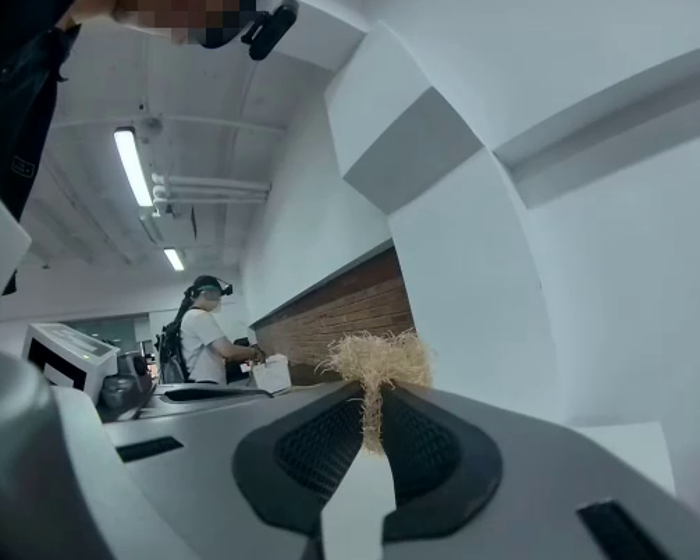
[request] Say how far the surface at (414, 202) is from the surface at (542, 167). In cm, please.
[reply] About 40.1 centimetres, straight-line.
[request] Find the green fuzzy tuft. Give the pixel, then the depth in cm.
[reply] I can't answer that: there isn't a green fuzzy tuft in the photo.
